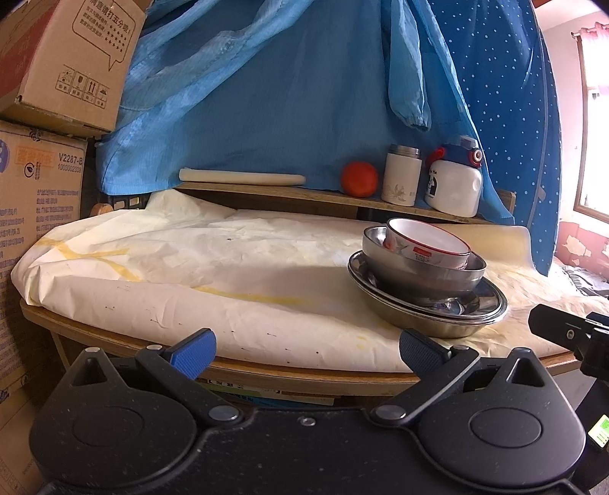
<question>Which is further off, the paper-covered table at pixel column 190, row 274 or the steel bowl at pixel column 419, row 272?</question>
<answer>paper-covered table</answer>
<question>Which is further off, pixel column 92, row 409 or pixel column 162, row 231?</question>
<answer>pixel column 162, row 231</answer>
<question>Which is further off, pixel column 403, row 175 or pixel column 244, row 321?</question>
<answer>pixel column 403, row 175</answer>
